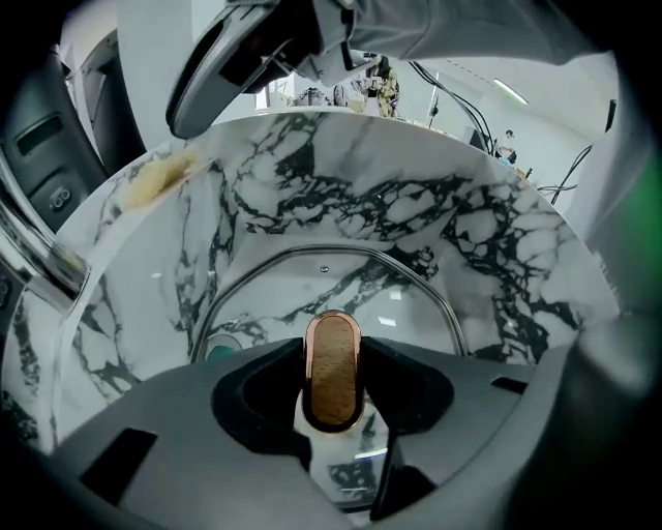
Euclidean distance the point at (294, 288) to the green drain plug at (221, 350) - 4.5 inches.
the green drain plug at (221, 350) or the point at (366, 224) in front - The green drain plug at (221, 350).
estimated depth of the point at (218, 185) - 6.5 inches.
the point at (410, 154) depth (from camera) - 5.5 inches.
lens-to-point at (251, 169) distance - 6.6 inches.
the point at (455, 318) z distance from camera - 6.5 inches.
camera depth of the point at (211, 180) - 5.9 inches.
